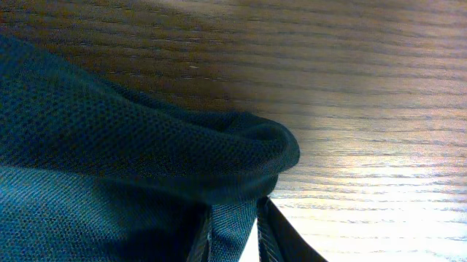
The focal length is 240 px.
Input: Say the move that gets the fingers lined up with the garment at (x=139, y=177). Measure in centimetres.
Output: 2.8 centimetres to the left, 2.8 centimetres up
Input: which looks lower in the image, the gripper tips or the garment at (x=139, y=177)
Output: the gripper tips
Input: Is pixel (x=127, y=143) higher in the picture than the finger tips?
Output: yes
